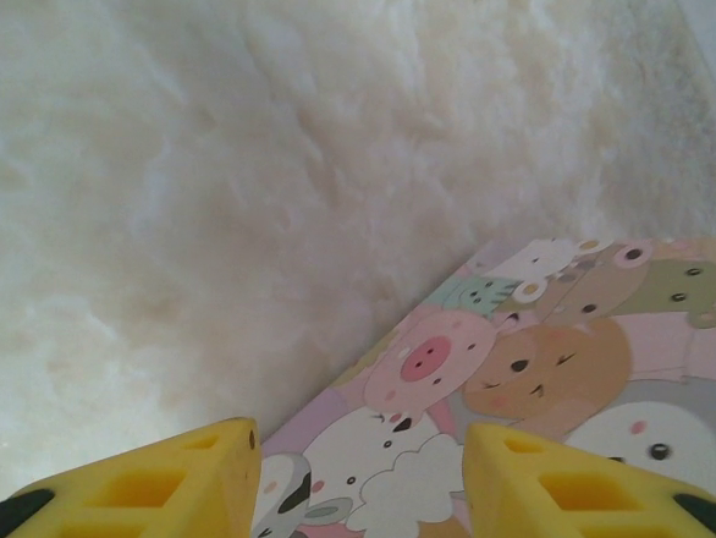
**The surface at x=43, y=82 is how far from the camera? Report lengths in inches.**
~6.8 in.

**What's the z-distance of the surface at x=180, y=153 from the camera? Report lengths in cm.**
~19.9 cm.

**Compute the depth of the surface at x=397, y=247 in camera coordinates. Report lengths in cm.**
~26.4 cm.

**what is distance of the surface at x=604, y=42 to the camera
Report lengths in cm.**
~39.6 cm.

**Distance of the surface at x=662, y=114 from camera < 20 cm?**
No.

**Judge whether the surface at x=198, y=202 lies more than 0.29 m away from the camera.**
No.

